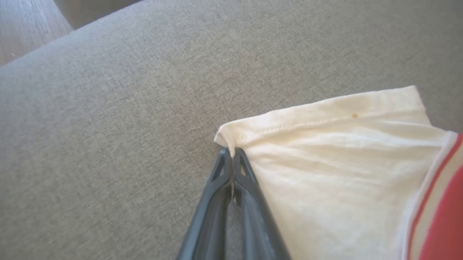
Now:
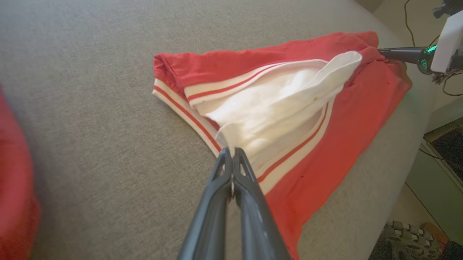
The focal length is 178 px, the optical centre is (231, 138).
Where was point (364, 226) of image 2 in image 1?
out of view
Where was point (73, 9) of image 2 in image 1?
[109, 215]
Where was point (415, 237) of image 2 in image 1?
out of view
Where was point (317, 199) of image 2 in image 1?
out of view
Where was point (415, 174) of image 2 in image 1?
out of view
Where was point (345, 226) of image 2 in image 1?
out of view
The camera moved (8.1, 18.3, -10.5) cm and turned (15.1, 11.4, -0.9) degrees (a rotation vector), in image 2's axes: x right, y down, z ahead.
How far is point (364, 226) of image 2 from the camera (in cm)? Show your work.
Same point in image 1: out of view, so can't triangulate
Estimated depth ≈ 17.8 cm
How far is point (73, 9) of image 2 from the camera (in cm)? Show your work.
Same point in image 1: (109, 215)
Lens distortion: too large to triangulate
Estimated depth ≈ 16.4 cm
